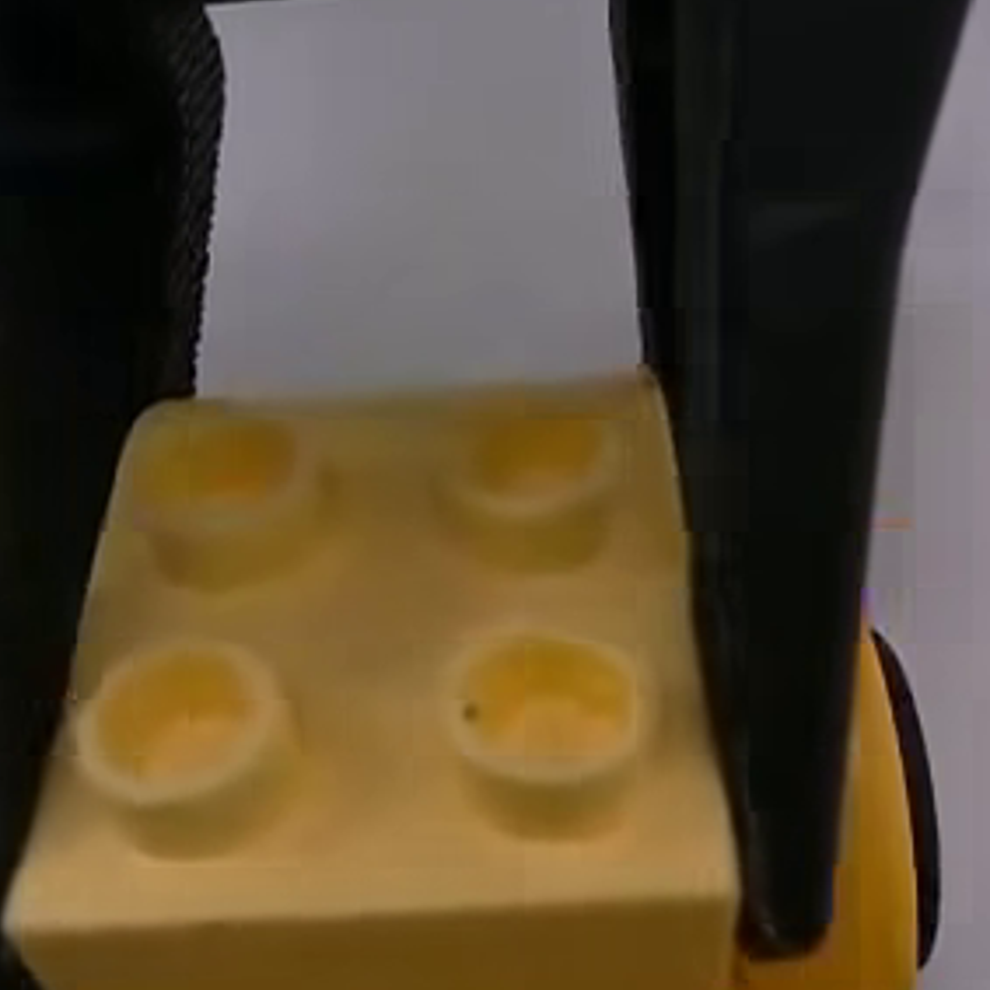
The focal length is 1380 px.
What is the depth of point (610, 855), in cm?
6.4
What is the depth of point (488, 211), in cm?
17.9
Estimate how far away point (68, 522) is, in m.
0.07
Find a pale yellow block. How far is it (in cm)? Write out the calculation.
Location: (386, 974)
Opposite edges: (51, 769), (704, 728)
Span in pixels = √((704 − 51)² + (769 − 728)²) = 654 px
Physical span ≈ 3.2 cm
Depth = focal length × physical span ÷ span in pixels = 1380 × 3.2 ÷ 654 = 6.8 cm
